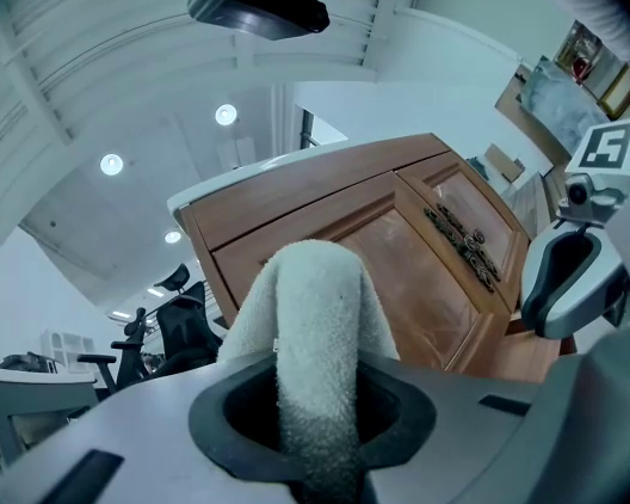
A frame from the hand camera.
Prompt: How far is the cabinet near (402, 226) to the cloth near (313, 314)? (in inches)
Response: Around 7 inches, point to point.

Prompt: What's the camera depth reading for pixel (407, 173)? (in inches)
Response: 10 inches.

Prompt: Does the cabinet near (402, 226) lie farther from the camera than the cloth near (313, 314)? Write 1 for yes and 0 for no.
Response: 1

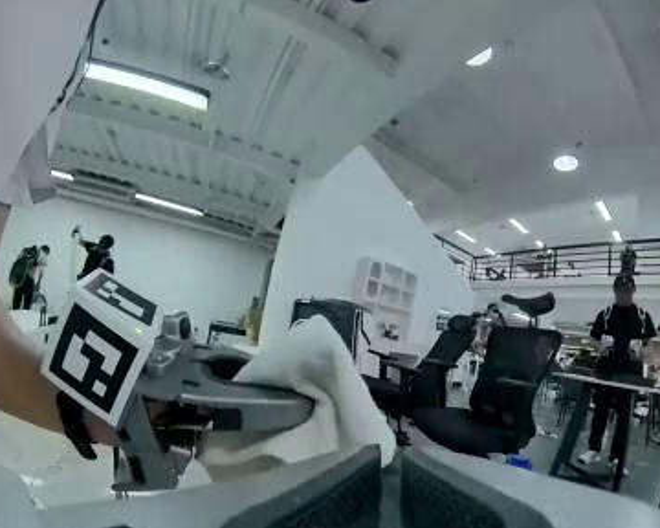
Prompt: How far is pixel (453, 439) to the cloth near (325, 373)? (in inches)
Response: Around 50 inches, point to point.

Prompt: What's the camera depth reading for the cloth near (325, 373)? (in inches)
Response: 7 inches.

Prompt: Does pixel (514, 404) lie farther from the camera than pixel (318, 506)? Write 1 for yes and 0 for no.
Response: 1

